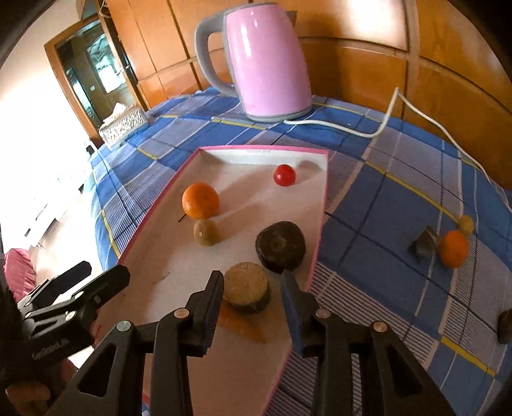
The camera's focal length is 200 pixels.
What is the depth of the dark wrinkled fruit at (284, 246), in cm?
16.3
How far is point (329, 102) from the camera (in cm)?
34.7
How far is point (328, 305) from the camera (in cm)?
14.5
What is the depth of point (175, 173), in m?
0.244
